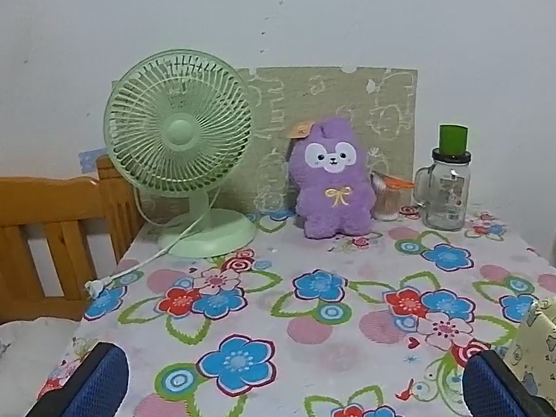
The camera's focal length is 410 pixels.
To shift a digital zoom from framing the green lid to framing the green desk fan, which horizontal direction must the view pan in the image, right or left?
A) left
B) right
-> A
Which object has less sideways clearance from the picture's right border, the purple plush toy or the green desk fan?
A) the purple plush toy
B) the green desk fan
-> A
Would a person facing the camera need to reach to their right to get the green lid?
A) no
B) yes
-> A
